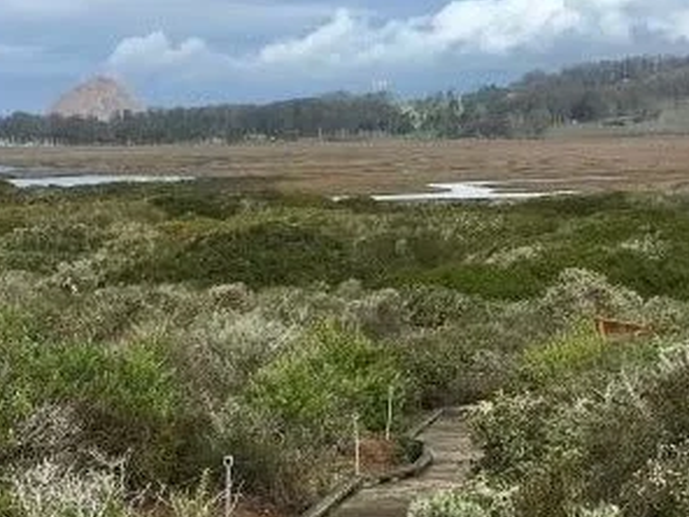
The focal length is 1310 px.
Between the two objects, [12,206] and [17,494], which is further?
[12,206]

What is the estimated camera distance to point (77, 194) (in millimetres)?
59371

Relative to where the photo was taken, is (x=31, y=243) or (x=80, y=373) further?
(x=31, y=243)

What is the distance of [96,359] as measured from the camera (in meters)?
10.8

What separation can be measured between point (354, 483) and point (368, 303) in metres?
11.4

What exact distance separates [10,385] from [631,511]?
15.9 feet

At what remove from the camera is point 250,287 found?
28.7m

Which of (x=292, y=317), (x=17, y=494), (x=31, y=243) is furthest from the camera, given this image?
(x=31, y=243)

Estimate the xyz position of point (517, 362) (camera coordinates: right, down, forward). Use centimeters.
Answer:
(217, 130, 1631)

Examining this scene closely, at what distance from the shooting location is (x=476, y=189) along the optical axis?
256ft

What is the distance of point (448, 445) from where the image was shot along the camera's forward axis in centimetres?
1381

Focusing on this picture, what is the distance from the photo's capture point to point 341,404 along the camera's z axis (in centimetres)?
1346

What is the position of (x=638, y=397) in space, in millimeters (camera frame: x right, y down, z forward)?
(1900, 895, 8371)

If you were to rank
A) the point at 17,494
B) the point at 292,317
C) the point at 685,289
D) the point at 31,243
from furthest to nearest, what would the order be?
the point at 31,243 → the point at 685,289 → the point at 292,317 → the point at 17,494

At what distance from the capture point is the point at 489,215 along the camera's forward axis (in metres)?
43.4

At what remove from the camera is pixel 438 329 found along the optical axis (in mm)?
20452

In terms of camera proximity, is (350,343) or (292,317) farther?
(292,317)

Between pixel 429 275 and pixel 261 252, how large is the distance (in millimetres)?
6066

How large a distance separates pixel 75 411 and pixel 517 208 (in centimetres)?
3677

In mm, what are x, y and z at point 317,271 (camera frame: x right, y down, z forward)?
(-600, 300, 29863)

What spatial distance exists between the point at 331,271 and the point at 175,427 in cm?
1911

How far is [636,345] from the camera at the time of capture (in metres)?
13.2

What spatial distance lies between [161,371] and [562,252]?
17.7 m
